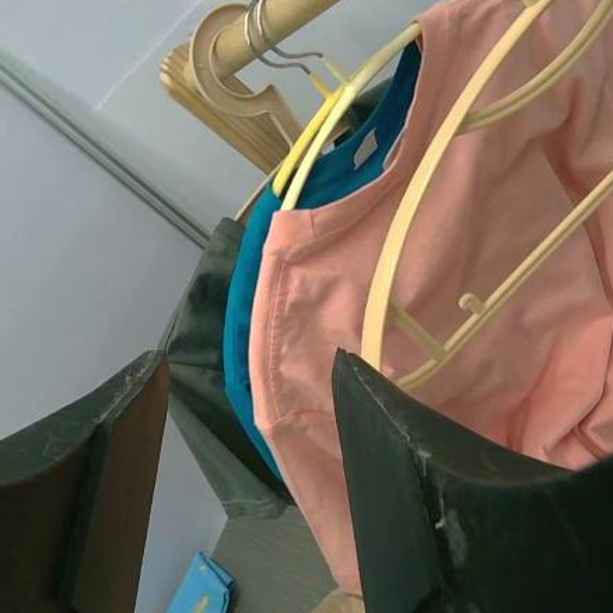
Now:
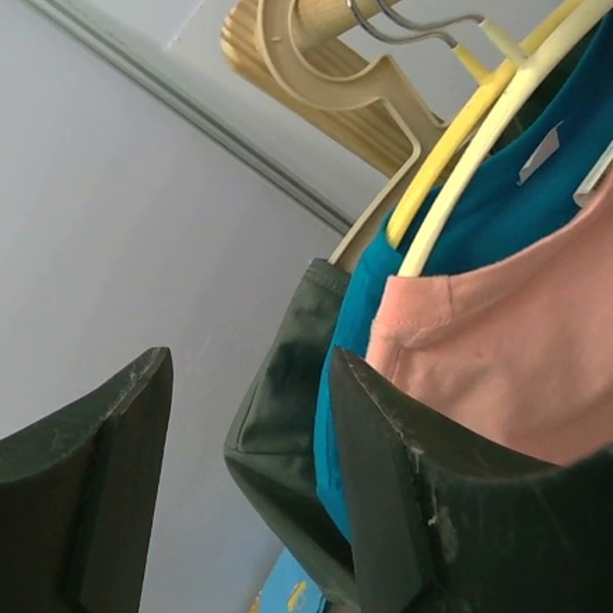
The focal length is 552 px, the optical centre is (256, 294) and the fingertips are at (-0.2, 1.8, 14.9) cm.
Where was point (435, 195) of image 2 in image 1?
[301, 162]
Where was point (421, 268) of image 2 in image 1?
[294, 204]
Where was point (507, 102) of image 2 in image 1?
[339, 106]
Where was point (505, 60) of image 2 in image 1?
[340, 86]
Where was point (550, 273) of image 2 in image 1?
[373, 214]
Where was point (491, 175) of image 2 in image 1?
[337, 159]
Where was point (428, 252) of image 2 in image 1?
[298, 195]
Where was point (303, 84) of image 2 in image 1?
[218, 97]
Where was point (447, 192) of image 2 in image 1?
[307, 159]
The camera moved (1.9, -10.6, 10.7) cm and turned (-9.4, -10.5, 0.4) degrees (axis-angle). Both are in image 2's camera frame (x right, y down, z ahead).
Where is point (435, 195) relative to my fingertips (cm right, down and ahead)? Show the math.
Match in image 1: (301, 162)
Lens distortion: small
Corrected for the turn = (301, 162) rotated by (9.4, 10.5, -0.4) degrees = (410, 54)
Disparity in y = 54 - 195 = -141 px
Pixels from centre = 54 - 294 = -240 px
Depth = (focal length * move down - pixels from centre * move ahead) / disparity = (552 * (-10.6) - (-240) * 10.7) / (-141) = (-5851.2 - (-2568)) / (-141) = -3283.2 / (-141) = 23.3 cm
Right of the camera = (x - centre x) * depth / focal length = (435 - 256) * 23.3 / 552 = 7.6 cm
Down from the camera = (y - centre y) * depth / focal length = (195 - 294) * 23.3 / 552 = -4.2 cm
Offset = (right, down, depth) - fingertips = (7.6, -4.2, 23.3) - (-0.2, 1.8, 14.9) = (7.8, -6.0, 8.4) cm
Would closing now pinch that exact spot? no
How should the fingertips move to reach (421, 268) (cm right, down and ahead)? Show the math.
Match in image 1: (294, 204)
Lens distortion: small
Corrected for the turn = (294, 204) rotated by (9.4, 10.5, -0.4) degrees = (401, 102)
Disparity in y = 102 - 268 = -166 px
Pixels from centre = 102 - 294 = -192 px
Depth = (focal length * move down - pixels from centre * move ahead) / disparity = (552 * (-10.6) - (-192) * 10.7) / (-166) = (-5851.2 - (-2054.4)) / (-166) = -3796.8 / (-166) = 22.9 cm
Right of the camera = (x - centre x) * depth / focal length = (421 - 256) * 22.9 / 552 = 6.8 cm
Down from the camera = (y - centre y) * depth / focal length = (268 - 294) * 22.9 / 552 = -1.1 cm
Offset = (right, down, depth) - fingertips = (6.8, -1.1, 22.9) - (-0.2, 1.8, 14.9) = (7.0, -2.9, 8.0) cm
Would closing now pinch that exact spot? no
